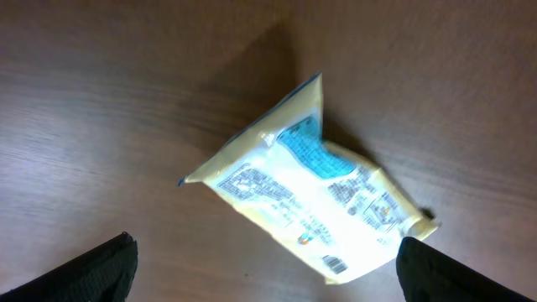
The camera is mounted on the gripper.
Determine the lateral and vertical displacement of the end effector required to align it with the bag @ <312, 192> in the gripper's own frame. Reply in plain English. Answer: Aligning the claw with the bag @ <312, 192> in the end effector's frame takes 3.7cm right and 5.2cm down.
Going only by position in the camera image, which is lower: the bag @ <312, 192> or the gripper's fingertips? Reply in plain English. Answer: In the camera image, the gripper's fingertips appear lower than the bag @ <312, 192>.
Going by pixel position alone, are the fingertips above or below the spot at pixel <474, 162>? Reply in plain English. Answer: The fingertips appear below the spot at pixel <474, 162> in the picture.
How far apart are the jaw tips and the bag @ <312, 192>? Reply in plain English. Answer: The distance separating the bag @ <312, 192> from the fingertips is 13.3cm.
